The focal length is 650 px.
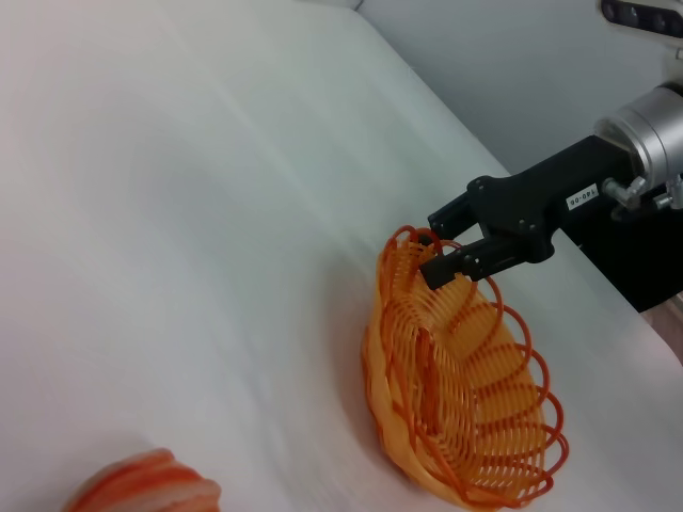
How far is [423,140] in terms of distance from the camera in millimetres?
654

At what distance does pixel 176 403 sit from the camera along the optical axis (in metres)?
0.273

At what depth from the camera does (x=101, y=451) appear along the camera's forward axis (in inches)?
9.45

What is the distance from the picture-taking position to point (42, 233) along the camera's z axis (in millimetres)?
284

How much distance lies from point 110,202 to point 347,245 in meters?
0.165

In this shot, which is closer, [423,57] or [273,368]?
[273,368]

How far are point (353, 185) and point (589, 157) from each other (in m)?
0.188

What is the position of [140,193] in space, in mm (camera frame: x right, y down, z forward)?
(-101, -34, 339)

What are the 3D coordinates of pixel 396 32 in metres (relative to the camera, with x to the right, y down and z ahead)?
(0.074, -0.271, 0.783)

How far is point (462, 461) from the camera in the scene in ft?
1.148

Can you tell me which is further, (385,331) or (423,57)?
(423,57)

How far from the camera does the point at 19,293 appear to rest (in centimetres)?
25.9

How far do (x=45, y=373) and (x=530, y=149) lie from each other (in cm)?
64.9

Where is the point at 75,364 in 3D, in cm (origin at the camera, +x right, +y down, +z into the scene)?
(-10.1, 4.1, 25.5)

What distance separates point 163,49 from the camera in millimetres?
445

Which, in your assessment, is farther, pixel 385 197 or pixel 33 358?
pixel 385 197

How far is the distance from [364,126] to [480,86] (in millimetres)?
250

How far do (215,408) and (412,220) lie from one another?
0.282 m

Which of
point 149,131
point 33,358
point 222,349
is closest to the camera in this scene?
point 33,358

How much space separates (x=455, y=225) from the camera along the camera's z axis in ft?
1.294

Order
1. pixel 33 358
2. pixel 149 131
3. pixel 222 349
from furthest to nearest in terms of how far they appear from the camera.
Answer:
pixel 149 131, pixel 222 349, pixel 33 358

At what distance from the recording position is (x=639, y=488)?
1.585ft

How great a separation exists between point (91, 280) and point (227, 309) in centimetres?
6.9
